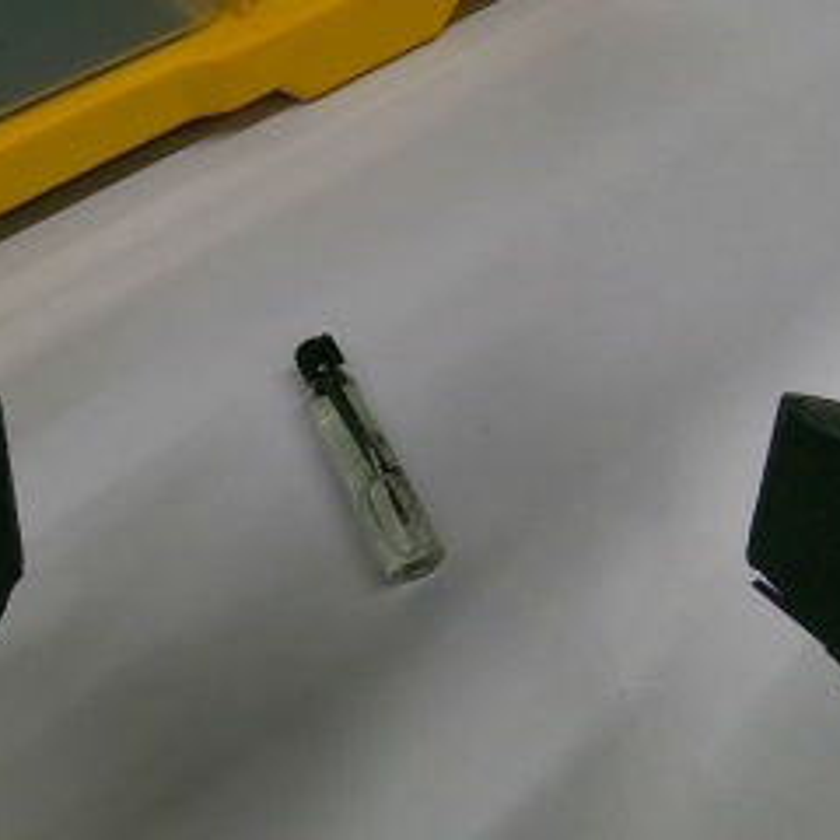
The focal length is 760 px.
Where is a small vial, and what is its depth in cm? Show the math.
Pixel: (376, 481)
Edges: (336, 472), (389, 445)
Apparent span = sqrt((389 - 336)^2 + (472 - 445)^2) = 59 px
Physical span ≈ 1.1 cm
Depth = focal length * physical span / apparent span = 760 * 1.1 / 59 = 14.2 cm
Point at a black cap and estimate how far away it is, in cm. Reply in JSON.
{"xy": [316, 355], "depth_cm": 15.0}
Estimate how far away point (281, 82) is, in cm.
20.1
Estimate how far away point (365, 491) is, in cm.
13.7
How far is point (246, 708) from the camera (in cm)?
11.9
